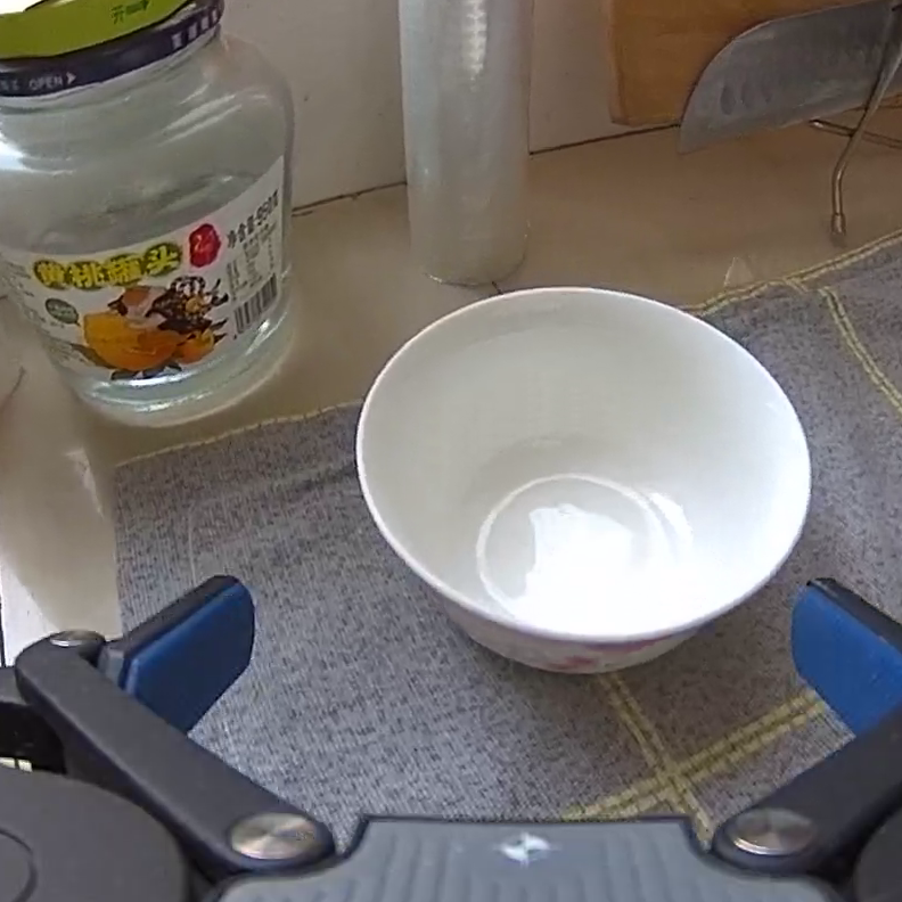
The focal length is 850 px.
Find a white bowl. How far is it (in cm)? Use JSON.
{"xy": [587, 465], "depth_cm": 25.4}
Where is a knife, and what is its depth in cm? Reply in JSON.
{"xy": [789, 68], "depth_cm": 32.0}
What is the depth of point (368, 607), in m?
0.229
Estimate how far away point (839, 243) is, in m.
0.357
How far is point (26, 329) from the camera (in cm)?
30.7
